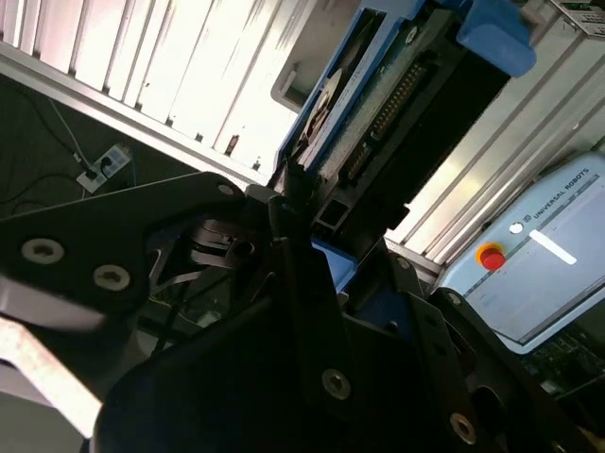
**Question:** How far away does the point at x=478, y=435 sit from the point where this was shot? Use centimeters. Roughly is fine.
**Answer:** 7 cm

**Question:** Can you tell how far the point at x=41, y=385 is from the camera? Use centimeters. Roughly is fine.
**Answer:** 6 cm

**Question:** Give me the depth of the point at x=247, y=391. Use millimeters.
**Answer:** 63 mm

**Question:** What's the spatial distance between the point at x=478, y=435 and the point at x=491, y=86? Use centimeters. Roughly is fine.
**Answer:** 8 cm

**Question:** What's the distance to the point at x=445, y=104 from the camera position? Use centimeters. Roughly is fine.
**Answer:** 10 cm

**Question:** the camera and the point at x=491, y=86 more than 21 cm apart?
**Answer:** No

